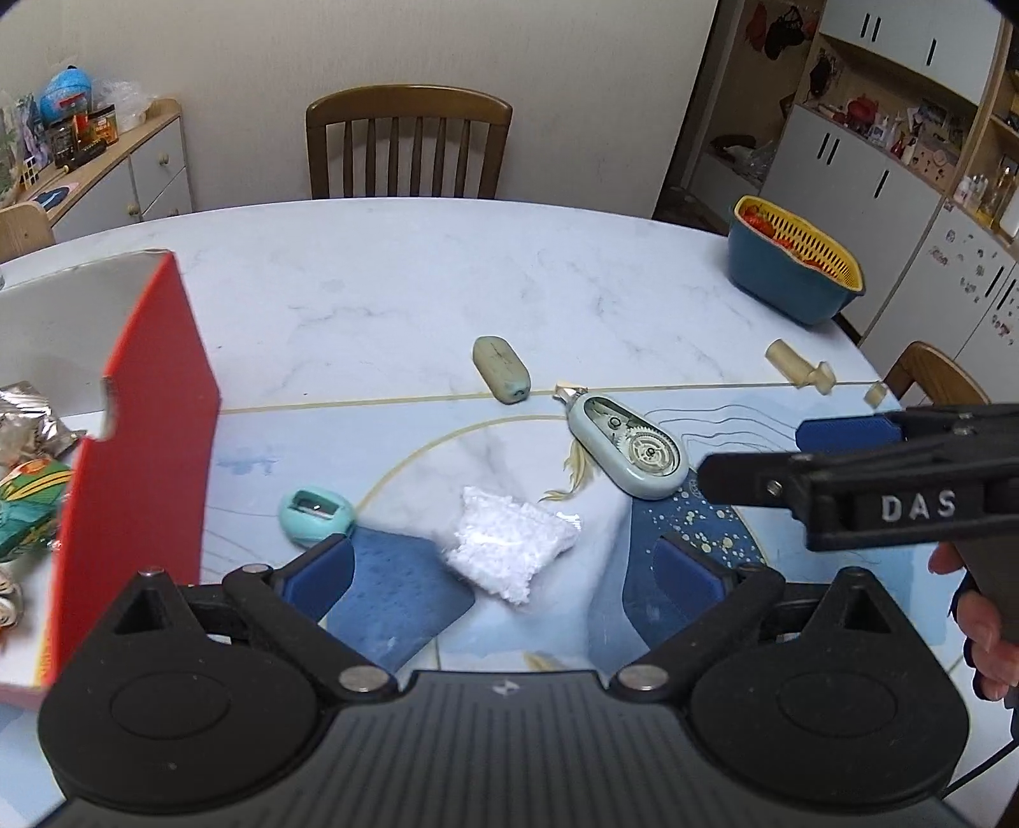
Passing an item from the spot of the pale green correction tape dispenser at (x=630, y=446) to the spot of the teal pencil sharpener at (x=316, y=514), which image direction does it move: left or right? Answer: left
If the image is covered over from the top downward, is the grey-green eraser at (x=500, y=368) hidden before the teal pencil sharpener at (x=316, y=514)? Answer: yes
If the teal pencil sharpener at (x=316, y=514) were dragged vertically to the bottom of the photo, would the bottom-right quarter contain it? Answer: no
